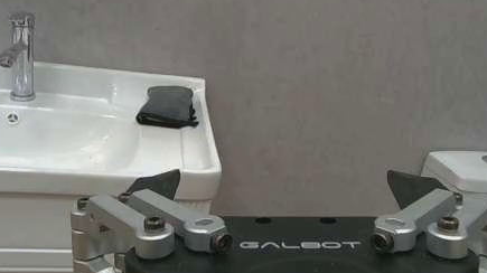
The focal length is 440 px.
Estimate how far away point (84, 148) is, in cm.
86.9
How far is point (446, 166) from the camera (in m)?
1.156
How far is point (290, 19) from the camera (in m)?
1.078
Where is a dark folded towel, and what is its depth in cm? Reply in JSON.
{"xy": [169, 106], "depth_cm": 91.8}
